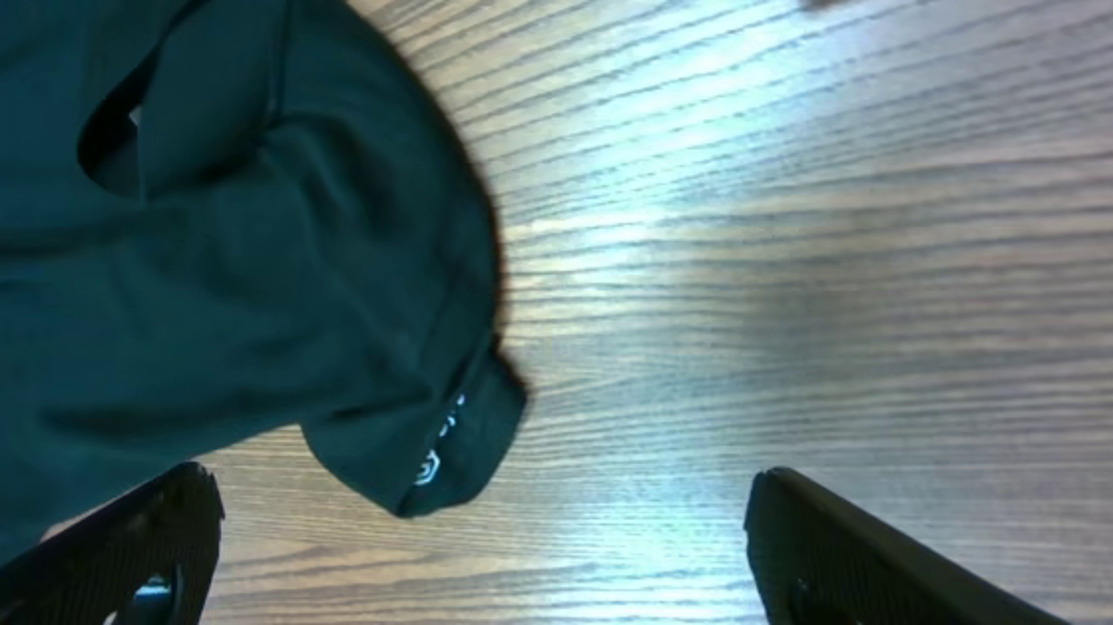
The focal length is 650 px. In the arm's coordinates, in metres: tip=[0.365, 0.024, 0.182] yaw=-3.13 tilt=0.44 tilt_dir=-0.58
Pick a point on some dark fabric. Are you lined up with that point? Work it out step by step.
Dark fabric: at (158, 283)
Going straight down, the gripper lands at: (653, 269)
Gap right in the picture ~ -0.283 m
Gap up in the picture ~ -0.030 m
Picture right, in the arm's axes = (cos(yaw), sin(yaw)) = (cos(-3.13), sin(-3.13)) = (-1.000, -0.012)
Picture up, in the arm's axes = (-sin(yaw), cos(yaw)) = (0.012, -1.000)
Move = gap right * picture right + gap up * picture up = -0.283 * (-1.000, -0.012) + (-0.030) * (0.012, -1.000) = (0.283, 0.033) m
New position = tip + move = (0.365, 0.024) + (0.283, 0.033) = (0.648, 0.057) m
Length of the move = sqrt(0.283**2 + 0.033**2) = 0.285 m
Lined up (within 0.02 m)? 0.285 >= 0.02, so no
